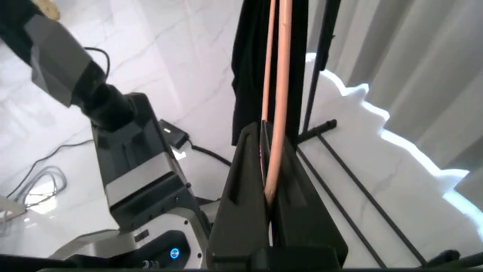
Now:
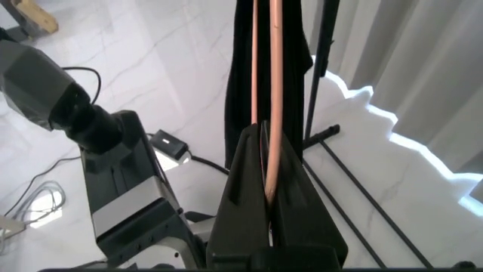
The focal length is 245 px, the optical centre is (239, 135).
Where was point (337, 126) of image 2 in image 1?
[334, 121]
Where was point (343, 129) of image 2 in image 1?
[340, 124]
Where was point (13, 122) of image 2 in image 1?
[11, 109]
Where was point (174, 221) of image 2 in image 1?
[183, 193]
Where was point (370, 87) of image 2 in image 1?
[366, 84]
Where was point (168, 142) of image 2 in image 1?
[169, 131]
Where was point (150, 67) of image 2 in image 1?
[152, 58]
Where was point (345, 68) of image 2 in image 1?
[342, 66]
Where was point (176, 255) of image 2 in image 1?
[185, 222]
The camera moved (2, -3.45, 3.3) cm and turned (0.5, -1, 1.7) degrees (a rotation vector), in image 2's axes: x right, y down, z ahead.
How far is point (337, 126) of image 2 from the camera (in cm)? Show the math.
Same point in image 1: (334, 121)
Lens distortion: small
With the camera's turn undone = (334, 121) rotated by (-0.5, 1, -1.7) degrees = (338, 120)
Disparity in y = 120 - 126 = -6 px, too small to triangulate
Depth by eye: about 125.5 cm
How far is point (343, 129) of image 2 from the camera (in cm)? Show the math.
Same point in image 1: (340, 124)
Lens distortion: small
With the camera's turn undone = (340, 124) rotated by (-0.5, 1, -1.7) degrees = (345, 123)
Disparity in y = 123 - 129 = -6 px, too small to triangulate
Depth by eye: about 127.7 cm
